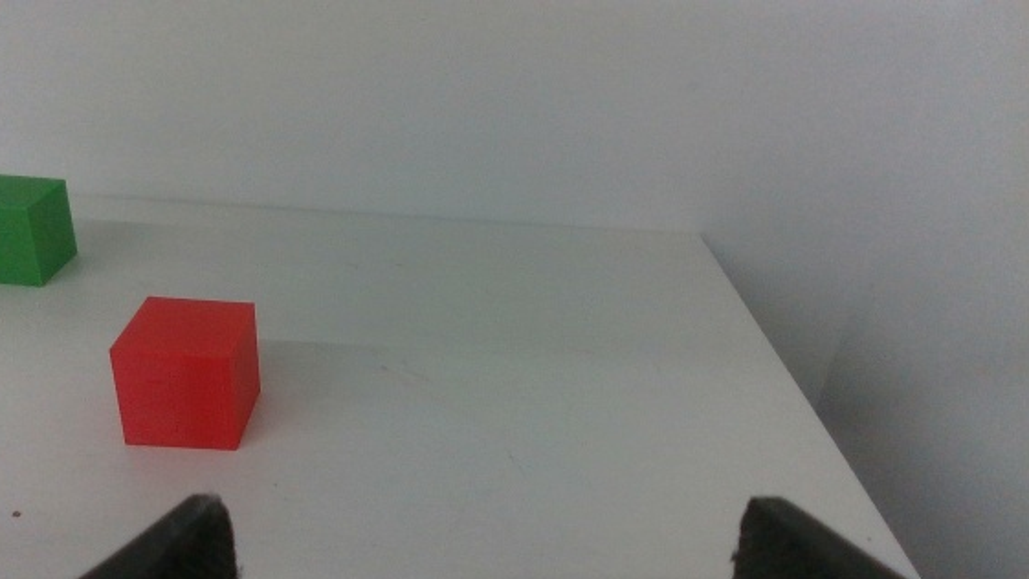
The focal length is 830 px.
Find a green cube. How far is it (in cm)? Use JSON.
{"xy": [8, 228], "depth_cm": 48.9}
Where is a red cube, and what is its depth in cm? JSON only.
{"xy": [188, 372], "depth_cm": 35.9}
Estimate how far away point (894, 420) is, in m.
0.62
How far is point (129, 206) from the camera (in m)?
0.60
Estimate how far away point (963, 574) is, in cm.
53.9
